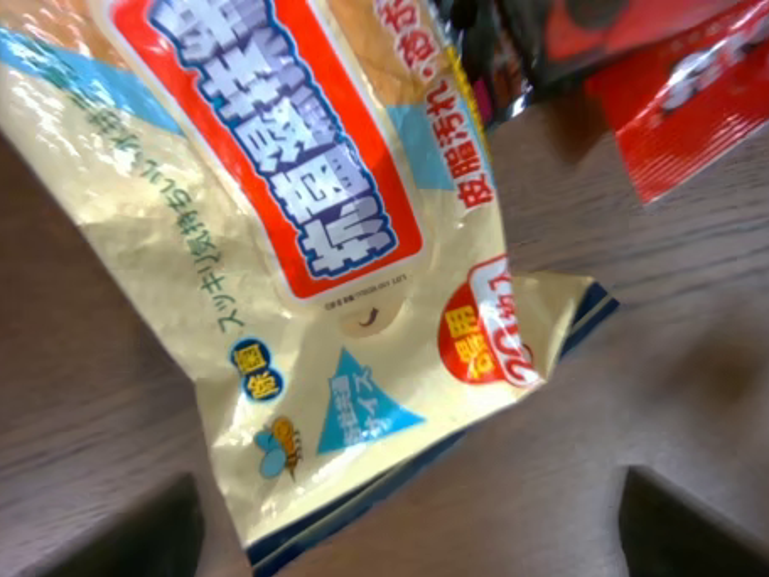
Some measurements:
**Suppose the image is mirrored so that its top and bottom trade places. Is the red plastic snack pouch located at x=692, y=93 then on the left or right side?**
Right

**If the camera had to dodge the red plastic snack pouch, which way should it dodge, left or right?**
Left

